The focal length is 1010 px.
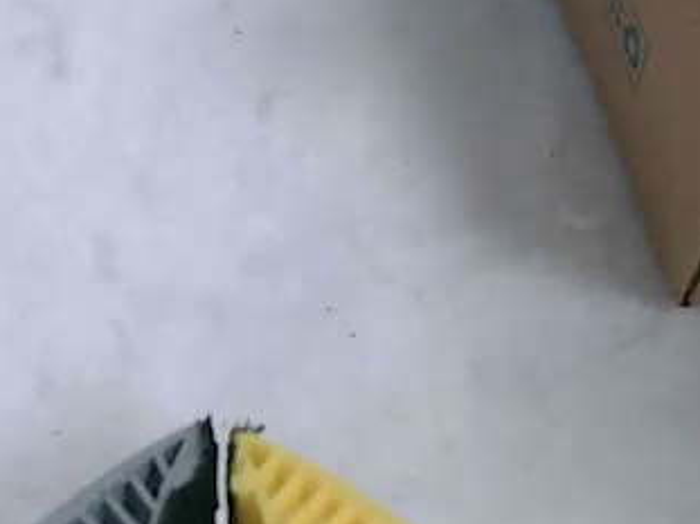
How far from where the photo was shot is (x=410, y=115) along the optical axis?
0.730 ft

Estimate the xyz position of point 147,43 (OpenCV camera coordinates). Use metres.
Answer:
(-0.048, -0.051, 0.237)

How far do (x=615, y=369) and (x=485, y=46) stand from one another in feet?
0.261

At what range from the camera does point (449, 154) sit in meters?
0.216

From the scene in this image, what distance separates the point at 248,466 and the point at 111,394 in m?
0.079

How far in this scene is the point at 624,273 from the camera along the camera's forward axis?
19.8cm

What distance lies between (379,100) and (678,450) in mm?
97

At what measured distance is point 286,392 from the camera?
19.4 cm

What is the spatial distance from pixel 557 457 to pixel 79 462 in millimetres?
88

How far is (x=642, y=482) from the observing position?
178 millimetres

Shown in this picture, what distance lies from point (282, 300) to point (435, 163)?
0.044 m

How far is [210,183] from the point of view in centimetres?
21.7

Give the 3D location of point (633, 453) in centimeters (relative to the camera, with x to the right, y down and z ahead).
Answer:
(4.9, 3.3, 18.1)

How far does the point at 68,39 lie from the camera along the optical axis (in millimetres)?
241

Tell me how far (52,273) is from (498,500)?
0.102m

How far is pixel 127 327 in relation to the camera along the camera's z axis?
203 mm

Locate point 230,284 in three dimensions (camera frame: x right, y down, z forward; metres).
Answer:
(-0.024, 0.005, 0.207)

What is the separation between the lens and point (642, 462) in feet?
0.589
